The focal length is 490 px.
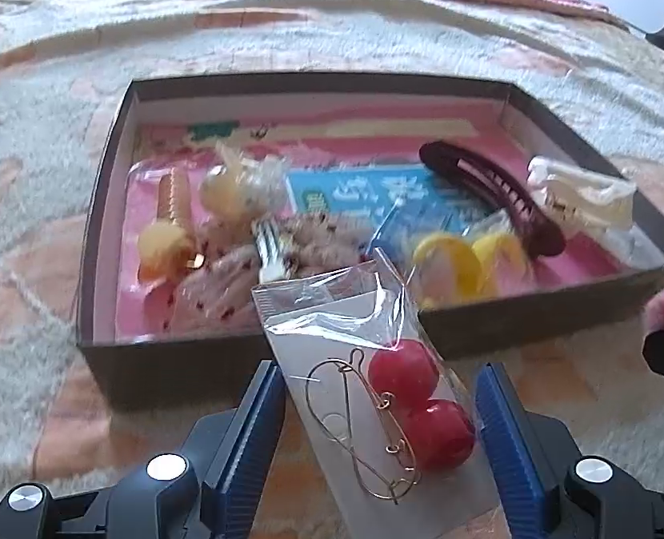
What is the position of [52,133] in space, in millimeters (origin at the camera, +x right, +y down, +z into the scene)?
(-212, -99, 317)

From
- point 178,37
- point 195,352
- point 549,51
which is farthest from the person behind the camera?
point 549,51

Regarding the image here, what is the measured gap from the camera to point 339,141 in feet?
1.062

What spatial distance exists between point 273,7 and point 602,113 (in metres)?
0.416

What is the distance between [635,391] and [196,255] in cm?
20.8

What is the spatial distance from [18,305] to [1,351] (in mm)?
30

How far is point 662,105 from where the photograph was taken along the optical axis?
0.498 meters

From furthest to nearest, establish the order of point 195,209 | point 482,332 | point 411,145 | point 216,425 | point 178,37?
1. point 178,37
2. point 411,145
3. point 195,209
4. point 482,332
5. point 216,425

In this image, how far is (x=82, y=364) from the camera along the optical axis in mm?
180

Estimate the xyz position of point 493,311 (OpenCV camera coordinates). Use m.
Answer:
(0.060, 0.016, 0.179)

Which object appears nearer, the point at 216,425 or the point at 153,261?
the point at 216,425

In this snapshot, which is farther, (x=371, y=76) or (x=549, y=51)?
(x=549, y=51)

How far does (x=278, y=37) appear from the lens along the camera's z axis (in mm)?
488

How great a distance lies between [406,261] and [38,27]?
1.952ft

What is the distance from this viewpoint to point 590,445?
0.166m

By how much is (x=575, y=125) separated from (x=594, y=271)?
21.6 cm

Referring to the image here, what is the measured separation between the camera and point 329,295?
13.1 centimetres

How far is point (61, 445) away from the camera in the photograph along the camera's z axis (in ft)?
0.493

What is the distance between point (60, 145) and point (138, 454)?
249 mm

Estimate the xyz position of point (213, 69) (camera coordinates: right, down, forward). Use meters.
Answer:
(-0.110, -0.179, 0.413)

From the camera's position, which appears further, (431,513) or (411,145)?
(411,145)

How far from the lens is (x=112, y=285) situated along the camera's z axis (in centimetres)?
20.1

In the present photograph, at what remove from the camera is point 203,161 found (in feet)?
0.956
